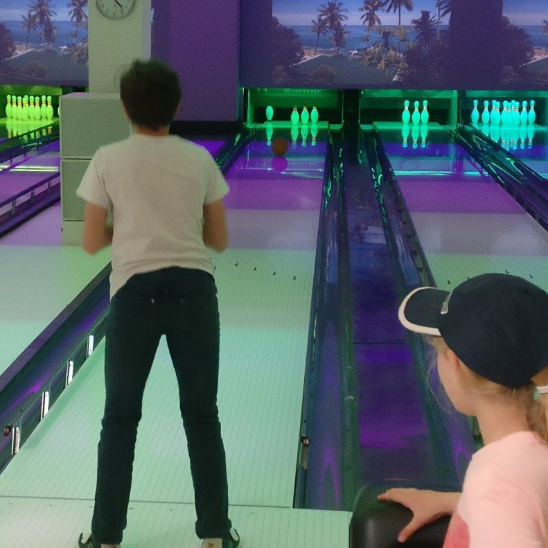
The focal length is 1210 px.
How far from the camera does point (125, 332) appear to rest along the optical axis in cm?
269

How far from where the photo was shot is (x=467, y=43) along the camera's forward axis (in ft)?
47.6

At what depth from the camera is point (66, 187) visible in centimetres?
725

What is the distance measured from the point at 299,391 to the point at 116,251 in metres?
1.80

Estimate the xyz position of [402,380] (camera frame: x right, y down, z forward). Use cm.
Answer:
(50, 42, 482)

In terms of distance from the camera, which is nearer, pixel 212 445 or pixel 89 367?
pixel 212 445

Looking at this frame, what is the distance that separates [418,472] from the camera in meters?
3.85

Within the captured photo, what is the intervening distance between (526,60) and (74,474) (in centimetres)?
1200

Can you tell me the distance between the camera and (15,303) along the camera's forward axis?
566cm

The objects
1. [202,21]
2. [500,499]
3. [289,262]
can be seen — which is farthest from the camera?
[202,21]

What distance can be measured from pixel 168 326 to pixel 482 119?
1309cm

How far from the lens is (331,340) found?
211 inches

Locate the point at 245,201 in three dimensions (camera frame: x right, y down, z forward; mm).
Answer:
(-221, -551, 9219)

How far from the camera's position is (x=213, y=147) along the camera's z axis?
12716mm

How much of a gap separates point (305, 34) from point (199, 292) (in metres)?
12.1

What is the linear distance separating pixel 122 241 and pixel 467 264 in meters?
4.40

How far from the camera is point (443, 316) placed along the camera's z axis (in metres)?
1.51

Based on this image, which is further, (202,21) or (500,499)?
(202,21)

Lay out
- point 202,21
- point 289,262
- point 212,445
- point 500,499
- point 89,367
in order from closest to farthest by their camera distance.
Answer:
point 500,499 < point 212,445 < point 89,367 < point 289,262 < point 202,21

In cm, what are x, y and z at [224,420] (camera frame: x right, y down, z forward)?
(-17, 49, 407)

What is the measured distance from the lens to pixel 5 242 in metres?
7.41

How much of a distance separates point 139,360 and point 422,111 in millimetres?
12802
